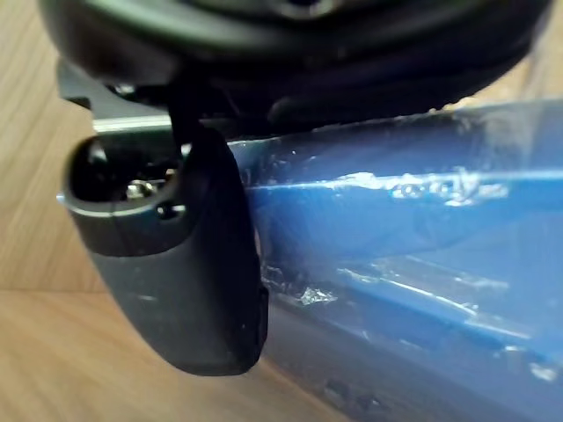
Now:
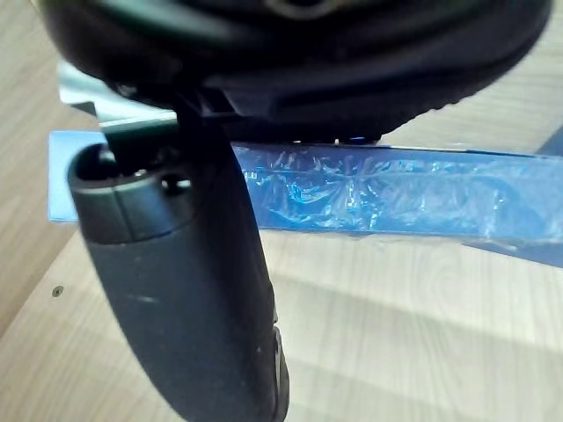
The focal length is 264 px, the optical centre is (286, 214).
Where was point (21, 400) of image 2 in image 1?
hidden
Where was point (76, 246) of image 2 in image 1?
hidden
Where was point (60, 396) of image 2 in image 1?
hidden
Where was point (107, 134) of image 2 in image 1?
on the gripper
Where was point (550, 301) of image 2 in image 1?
out of view
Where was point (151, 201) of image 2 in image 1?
moved
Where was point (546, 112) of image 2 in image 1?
out of view
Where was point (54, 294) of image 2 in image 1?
hidden
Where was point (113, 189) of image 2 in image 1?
on the gripper
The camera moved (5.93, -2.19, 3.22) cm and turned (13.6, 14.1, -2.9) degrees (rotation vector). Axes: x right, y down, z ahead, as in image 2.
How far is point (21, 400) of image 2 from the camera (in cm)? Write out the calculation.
Match in image 1: hidden, so can't triangulate
Estimated depth ≈ 25.9 cm
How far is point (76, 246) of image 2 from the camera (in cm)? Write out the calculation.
Match in image 1: hidden, so can't triangulate
Estimated depth ≈ 35.1 cm
